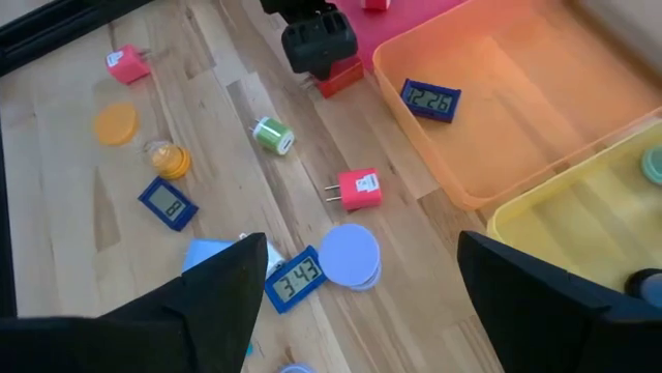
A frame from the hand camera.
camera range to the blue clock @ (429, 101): 367 millimeters
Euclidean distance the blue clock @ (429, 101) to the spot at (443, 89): 18 millimeters
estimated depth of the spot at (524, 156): 341 millimeters
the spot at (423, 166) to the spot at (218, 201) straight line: 231 millimeters
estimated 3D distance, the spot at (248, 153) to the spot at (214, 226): 92 millimeters
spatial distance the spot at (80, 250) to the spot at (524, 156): 505 millimeters
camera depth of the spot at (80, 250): 386 millimeters
